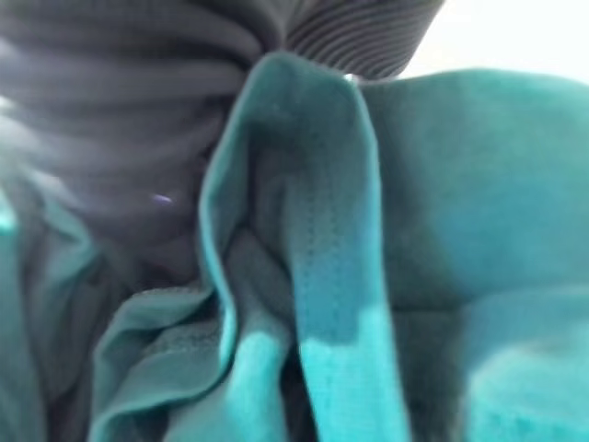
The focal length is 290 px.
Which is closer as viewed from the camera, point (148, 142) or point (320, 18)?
point (148, 142)

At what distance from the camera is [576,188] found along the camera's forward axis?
0.158 feet

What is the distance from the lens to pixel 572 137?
0.048m

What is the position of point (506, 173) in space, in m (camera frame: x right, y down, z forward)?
(0.042, -0.011, 0.054)

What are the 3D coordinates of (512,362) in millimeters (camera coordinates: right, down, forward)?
(35, 19, 43)

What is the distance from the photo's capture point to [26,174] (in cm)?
7.0

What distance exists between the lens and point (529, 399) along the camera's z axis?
3.9 cm

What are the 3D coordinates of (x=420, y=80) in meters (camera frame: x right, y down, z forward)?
(0.027, -0.029, 0.055)

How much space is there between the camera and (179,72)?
46 millimetres

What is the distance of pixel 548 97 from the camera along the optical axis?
0.159 ft

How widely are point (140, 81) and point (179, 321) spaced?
1.81 inches

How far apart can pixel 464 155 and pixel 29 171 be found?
0.313 feet

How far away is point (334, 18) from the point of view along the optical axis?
77 millimetres

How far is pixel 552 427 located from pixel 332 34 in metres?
0.095

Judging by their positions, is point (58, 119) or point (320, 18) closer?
point (58, 119)

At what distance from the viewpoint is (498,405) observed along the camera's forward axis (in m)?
0.040

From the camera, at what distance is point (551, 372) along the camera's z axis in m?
0.040

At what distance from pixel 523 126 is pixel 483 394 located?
0.150 ft

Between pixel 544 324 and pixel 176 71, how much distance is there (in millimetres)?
70

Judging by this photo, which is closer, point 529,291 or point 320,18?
point 529,291
